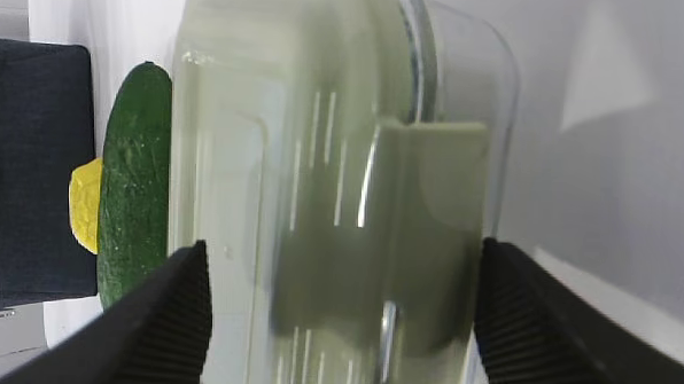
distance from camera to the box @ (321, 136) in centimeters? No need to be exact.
11 cm.

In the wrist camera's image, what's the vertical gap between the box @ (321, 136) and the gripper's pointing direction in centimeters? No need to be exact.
Up 3 cm.

